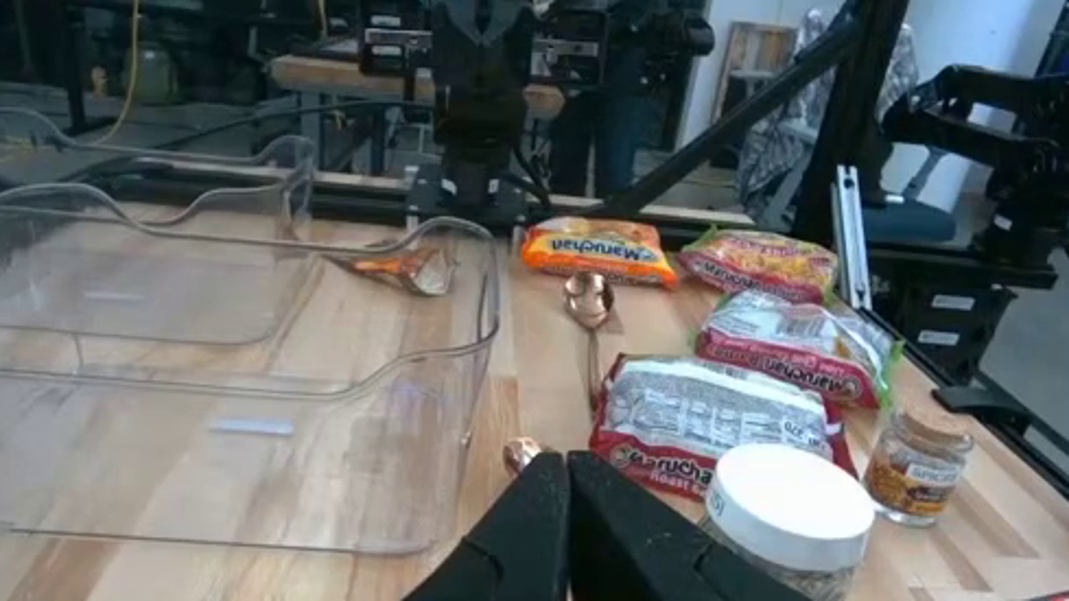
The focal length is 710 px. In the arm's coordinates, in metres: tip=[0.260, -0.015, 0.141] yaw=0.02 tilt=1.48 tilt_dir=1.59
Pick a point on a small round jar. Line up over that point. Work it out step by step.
Small round jar: pixel (925, 444)
Where the gripper would land: below the image
Gap right in the image ≈ 0.210 m
Gap up in the image ≈ 0.215 m
Image right, in the arm's axes = (cos(yaw), sin(yaw)) = (cos(0.02), sin(0.02)) = (1.000, 0.020)
Image up, in the arm's axes = (-sin(yaw), cos(yaw)) = (-0.020, 1.000)
Move = gap right × image right + gap up × image up = 0.210 × (1.000, 0.020) + 0.215 × (-0.020, 1.000) = (0.206, 0.219) m
New position = tip + move = (0.260, -0.015) + (0.206, 0.219) = (0.466, 0.204) m
Length of the move = √(0.206² + 0.219²) = 0.301 m
Lined up to begin with (within 0.02 m)? 0.301 ≥ 0.02, so no
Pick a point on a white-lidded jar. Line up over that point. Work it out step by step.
White-lidded jar: pixel (790, 508)
Where the gripper would land: below the image
Gap right in the image ≈ 0.076 m
Gap up in the image ≈ 0.076 m
Image right, in the arm's axes = (cos(yaw), sin(yaw)) = (cos(0.02), sin(0.02)) = (1.000, 0.020)
Image up, in the arm's axes = (-sin(yaw), cos(yaw)) = (-0.020, 1.000)
Move = gap right × image right + gap up × image up = 0.076 × (1.000, 0.020) + 0.076 × (-0.020, 1.000) = (0.074, 0.078) m
New position = tip + move = (0.260, -0.015) + (0.074, 0.078) = (0.334, 0.063) m
Length of the move = √(0.074² + 0.078²) = 0.108 m
Lined up to begin with (within 0.02 m)? 0.108 ≥ 0.02, so no
